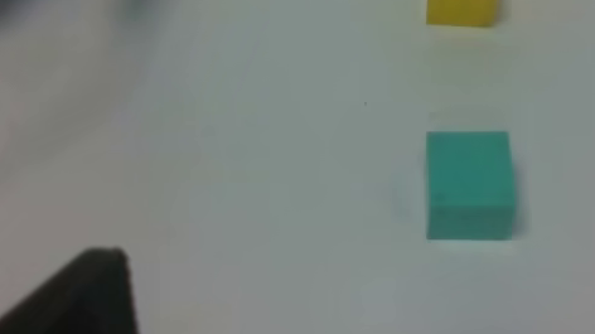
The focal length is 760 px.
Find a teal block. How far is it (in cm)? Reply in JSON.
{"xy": [469, 184], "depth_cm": 35.9}
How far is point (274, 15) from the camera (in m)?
0.48
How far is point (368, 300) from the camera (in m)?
0.36
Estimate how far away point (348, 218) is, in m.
0.39
